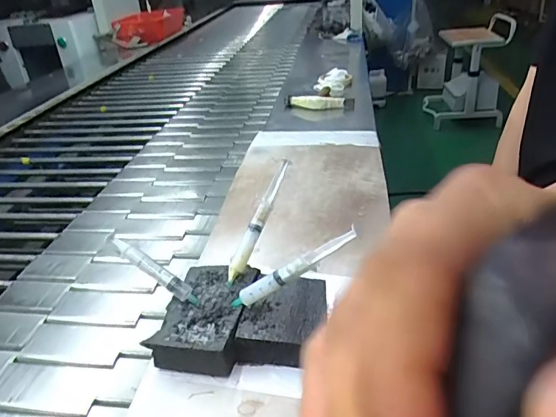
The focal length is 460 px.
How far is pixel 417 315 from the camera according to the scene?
0.318 feet

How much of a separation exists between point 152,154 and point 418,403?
1061 mm

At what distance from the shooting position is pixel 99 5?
2.148 meters

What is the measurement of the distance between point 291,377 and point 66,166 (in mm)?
871

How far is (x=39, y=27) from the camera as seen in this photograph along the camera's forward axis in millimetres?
2006

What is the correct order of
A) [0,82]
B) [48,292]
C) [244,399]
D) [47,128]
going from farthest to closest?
[0,82] → [47,128] → [48,292] → [244,399]

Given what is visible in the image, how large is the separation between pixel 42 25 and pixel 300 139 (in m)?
1.634

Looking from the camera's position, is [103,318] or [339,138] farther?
[339,138]

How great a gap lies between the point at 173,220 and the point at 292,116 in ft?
1.604

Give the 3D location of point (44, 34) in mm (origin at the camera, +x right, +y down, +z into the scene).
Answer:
(-1030, -765, 2025)

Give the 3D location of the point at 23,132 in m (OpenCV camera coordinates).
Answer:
(-0.723, -0.217, 1.305)

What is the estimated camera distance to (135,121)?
1293 millimetres

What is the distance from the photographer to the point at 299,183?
0.731 metres

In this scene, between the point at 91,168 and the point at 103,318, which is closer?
the point at 103,318

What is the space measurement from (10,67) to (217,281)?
212.3 centimetres

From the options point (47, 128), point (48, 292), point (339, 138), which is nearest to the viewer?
point (48, 292)

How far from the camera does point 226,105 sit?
1.376 metres

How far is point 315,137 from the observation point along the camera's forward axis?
0.936 meters

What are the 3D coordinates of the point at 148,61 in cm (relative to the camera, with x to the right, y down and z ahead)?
(-61.5, -69.9, 217.8)

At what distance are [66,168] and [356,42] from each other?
4.674 ft

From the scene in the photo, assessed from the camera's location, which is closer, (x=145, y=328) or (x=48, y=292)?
(x=145, y=328)

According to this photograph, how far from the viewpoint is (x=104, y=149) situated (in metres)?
1.152

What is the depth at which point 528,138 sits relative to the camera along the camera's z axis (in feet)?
2.793
